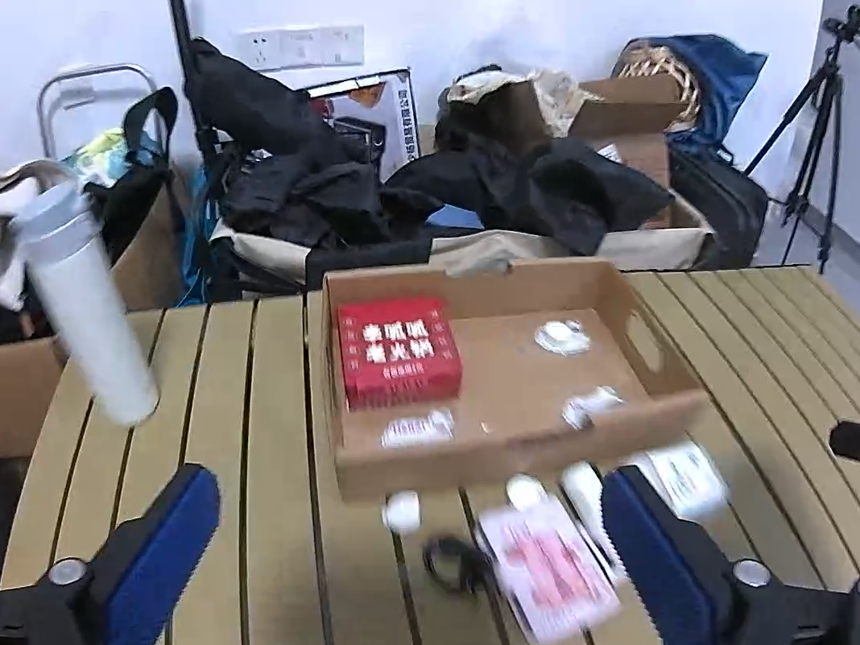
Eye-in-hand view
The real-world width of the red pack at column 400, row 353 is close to 10.2 centimetres.
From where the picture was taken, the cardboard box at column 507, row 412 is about 43.5 centimetres away.
